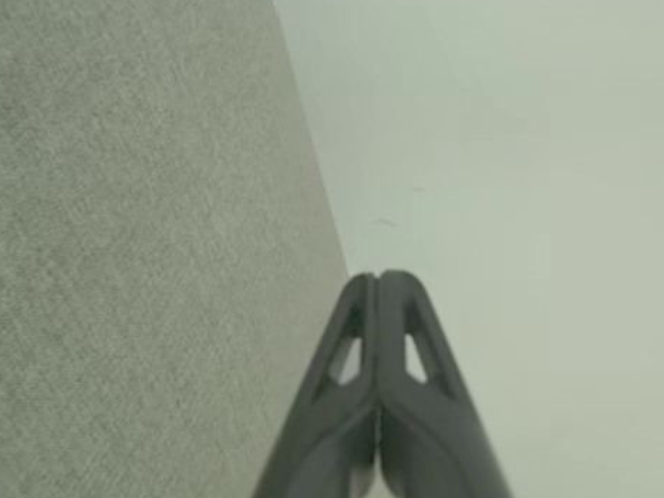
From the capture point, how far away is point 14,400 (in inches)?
7.27

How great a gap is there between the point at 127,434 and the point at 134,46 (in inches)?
5.65

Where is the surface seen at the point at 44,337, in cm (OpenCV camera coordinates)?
(-8.1, 2.5, 19.8)

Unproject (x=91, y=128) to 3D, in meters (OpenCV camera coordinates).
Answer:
(-0.079, -0.040, 0.231)

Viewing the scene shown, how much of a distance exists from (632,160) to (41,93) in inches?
17.33

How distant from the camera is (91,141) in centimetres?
23.0

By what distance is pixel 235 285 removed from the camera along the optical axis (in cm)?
32.1

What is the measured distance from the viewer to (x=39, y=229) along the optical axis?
20.1cm

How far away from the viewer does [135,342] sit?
0.24 meters

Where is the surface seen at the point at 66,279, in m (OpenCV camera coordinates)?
(-0.079, 0.009, 0.210)

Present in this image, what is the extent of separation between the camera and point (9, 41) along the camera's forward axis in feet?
0.66

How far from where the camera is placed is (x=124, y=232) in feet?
0.80

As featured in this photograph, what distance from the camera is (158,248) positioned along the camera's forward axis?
26.3 cm

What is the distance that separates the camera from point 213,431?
0.940 feet
